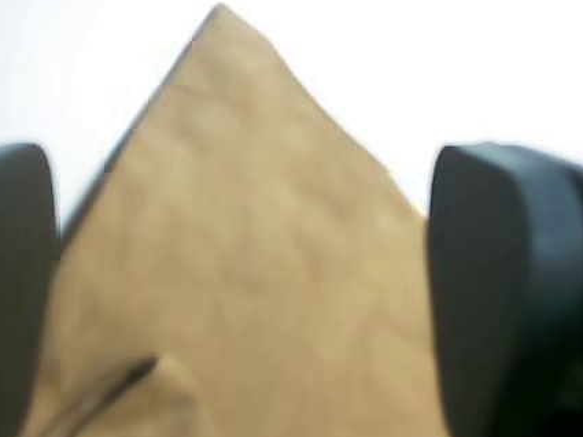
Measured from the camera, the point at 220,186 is 23.3 centimetres away.
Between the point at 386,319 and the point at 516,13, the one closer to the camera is the point at 386,319.
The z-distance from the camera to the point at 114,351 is 21.0 centimetres.
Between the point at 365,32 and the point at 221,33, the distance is 5.6 centimetres.
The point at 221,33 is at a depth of 24.1 centimetres.
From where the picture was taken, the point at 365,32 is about 26.8 centimetres away.
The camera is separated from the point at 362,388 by 24.4 centimetres.
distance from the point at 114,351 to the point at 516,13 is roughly 20.6 centimetres
